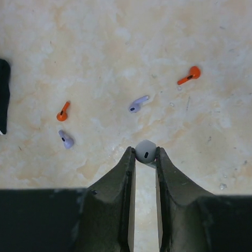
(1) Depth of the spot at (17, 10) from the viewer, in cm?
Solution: 35.9
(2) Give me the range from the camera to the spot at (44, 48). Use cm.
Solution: 34.7
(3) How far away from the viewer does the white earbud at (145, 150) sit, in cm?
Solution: 13.9
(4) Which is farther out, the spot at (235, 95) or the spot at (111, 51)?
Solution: spot at (111, 51)
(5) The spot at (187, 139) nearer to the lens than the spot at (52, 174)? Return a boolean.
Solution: true
